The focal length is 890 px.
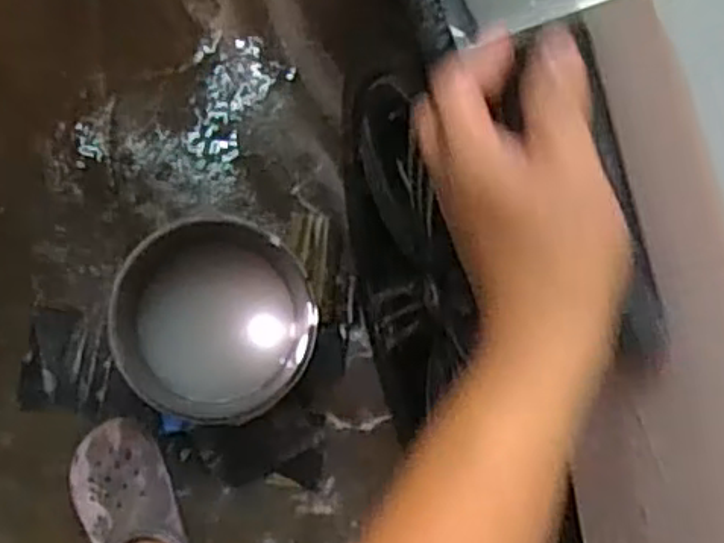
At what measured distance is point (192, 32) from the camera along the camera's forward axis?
1253 millimetres

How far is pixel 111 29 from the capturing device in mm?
1245

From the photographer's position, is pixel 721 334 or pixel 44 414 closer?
pixel 721 334

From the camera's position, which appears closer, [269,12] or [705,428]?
[705,428]

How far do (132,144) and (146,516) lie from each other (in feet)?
1.66

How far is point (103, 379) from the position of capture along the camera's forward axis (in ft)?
3.93

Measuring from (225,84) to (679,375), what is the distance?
38.41 inches

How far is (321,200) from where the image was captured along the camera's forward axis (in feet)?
4.07

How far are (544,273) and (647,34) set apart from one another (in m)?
0.11

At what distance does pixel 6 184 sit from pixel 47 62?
184 mm

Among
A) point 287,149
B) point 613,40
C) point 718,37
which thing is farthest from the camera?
point 287,149

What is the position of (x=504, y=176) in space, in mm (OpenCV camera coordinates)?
(55, -37, 352)

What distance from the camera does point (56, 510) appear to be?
1185 millimetres

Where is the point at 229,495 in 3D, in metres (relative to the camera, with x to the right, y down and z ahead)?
(-0.179, 0.302, 1.200)

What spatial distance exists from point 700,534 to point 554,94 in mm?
197

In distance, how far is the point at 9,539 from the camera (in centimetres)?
116.1

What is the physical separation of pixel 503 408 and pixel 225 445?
0.92 meters

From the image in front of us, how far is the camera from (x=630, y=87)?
0.37 meters

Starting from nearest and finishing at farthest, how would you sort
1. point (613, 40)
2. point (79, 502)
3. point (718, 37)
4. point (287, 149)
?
point (718, 37) → point (613, 40) → point (79, 502) → point (287, 149)

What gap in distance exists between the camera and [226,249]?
1256 millimetres

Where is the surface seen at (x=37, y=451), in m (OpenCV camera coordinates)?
(-0.437, 0.242, 1.173)

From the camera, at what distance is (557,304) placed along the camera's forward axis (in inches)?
13.38

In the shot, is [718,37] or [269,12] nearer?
[718,37]
